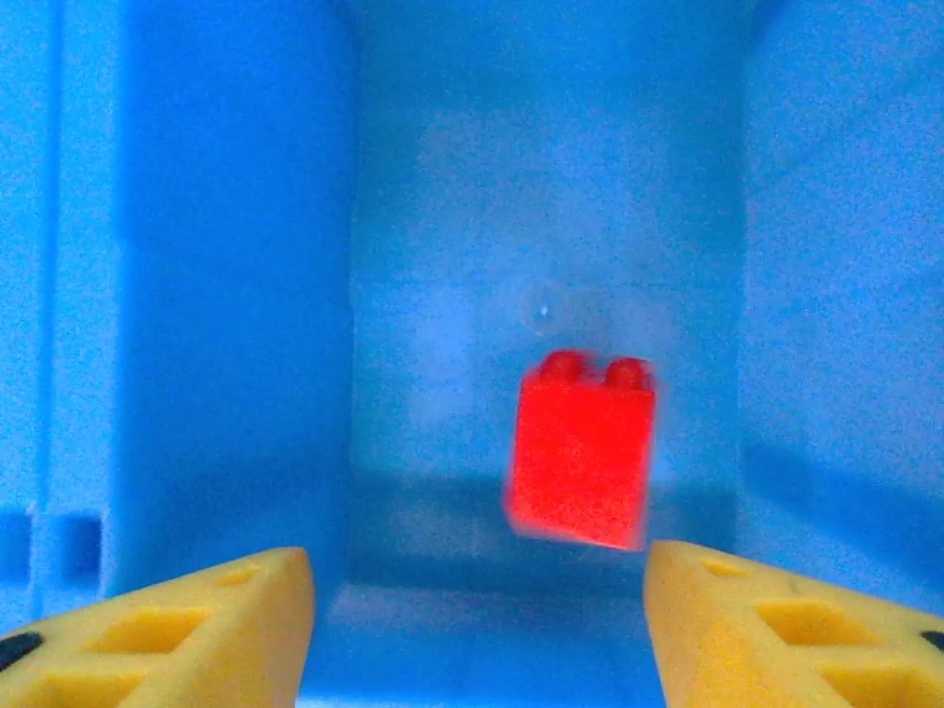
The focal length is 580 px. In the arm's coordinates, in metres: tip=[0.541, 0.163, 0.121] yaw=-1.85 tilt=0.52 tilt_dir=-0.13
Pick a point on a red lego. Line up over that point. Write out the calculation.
Red lego: at (584, 424)
Going straight down, the gripper lands at: (504, 483)
Gap right in the picture: about 0.022 m
Gap up in the picture: about 0.020 m
Picture right, in the arm's axes = (cos(yaw), sin(yaw)) = (cos(-1.85), sin(-1.85)) = (-0.276, -0.961)
Picture up, in the arm's axes = (-sin(yaw), cos(yaw)) = (0.961, -0.276)
Move = gap right * picture right + gap up * picture up = 0.022 * (-0.276, -0.961) + 0.020 * (0.961, -0.276) = (0.013, -0.027) m
Goal = tip + move = (0.541, 0.163) + (0.013, -0.027) = (0.554, 0.136) m
Length of the move = sqrt(0.013^2 + (-0.027)^2) = 0.030 m
Already lined up (within 0.02 m)? 0.030 >= 0.02, so no
